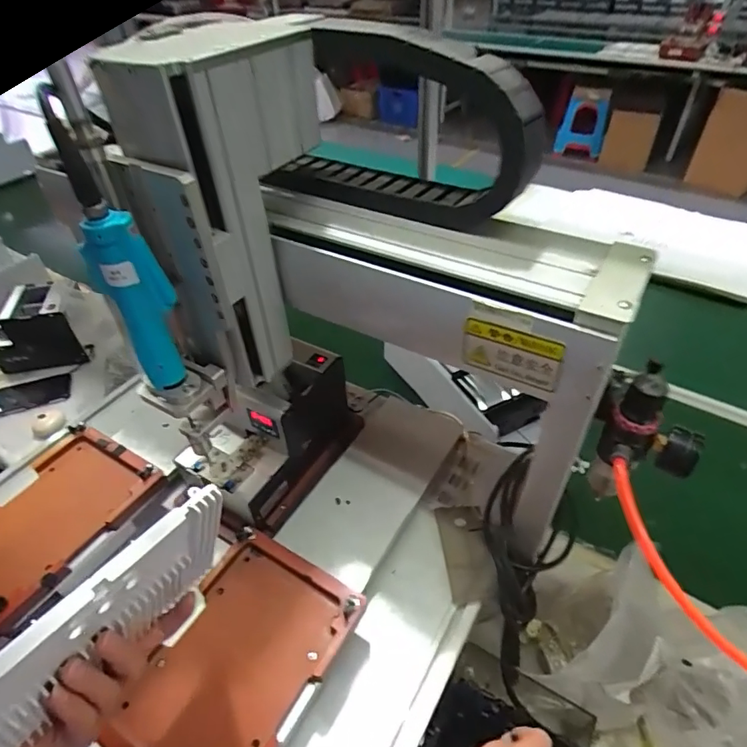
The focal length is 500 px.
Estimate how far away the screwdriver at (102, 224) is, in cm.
39.2
